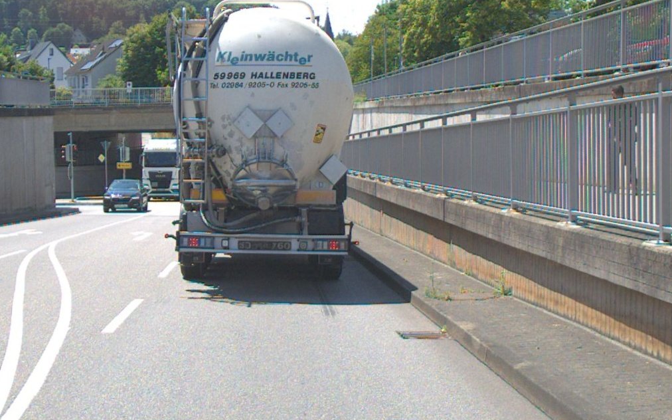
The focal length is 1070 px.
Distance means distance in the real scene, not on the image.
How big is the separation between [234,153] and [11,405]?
23.9 feet

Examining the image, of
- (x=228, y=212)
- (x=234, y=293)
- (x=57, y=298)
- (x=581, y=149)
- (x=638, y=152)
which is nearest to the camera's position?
(x=638, y=152)

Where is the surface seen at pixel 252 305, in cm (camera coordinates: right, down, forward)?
(-104, 112, 1326)

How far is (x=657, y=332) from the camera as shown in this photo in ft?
28.0

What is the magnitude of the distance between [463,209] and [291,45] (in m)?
3.59

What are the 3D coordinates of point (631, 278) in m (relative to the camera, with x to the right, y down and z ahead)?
(2.38, 0.52, 8.82)

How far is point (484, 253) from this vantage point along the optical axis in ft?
48.8

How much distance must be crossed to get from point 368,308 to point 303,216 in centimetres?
176

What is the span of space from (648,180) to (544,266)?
3.06 meters

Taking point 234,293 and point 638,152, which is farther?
point 234,293

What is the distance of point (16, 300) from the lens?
13177 millimetres

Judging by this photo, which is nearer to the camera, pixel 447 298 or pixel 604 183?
pixel 604 183

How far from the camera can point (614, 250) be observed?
916 cm

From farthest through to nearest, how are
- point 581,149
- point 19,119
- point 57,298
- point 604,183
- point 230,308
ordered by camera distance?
point 19,119, point 57,298, point 230,308, point 581,149, point 604,183

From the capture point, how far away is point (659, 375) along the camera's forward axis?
301 inches

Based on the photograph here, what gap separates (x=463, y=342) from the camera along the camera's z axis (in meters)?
10.4

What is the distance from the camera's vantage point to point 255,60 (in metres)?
14.0

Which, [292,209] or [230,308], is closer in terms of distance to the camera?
[230,308]

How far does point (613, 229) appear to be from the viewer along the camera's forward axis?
9.90 m

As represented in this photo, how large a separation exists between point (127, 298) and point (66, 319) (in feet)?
7.04

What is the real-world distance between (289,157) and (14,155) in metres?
29.9

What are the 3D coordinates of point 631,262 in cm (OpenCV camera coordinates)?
(237, 40, 878)

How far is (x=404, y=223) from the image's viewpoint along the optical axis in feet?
74.0
